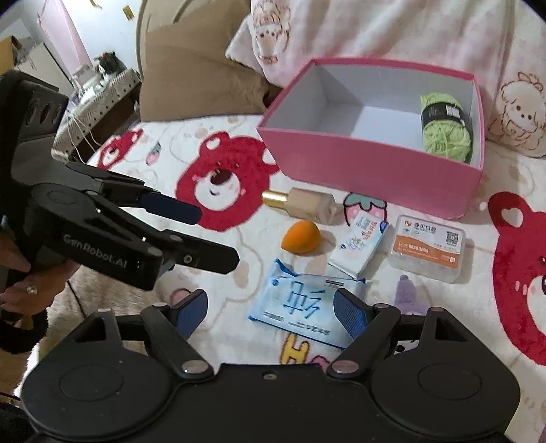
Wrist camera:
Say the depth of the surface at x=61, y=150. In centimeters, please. The depth is 98.0cm.
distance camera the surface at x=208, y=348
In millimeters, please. Its depth is about 307mm.
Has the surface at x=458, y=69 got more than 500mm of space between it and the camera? no
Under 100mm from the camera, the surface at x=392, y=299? no
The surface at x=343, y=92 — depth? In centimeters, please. The surface at x=343, y=92 sits about 40.7cm away.
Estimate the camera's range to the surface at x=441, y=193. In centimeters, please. Approximately 23.7cm.
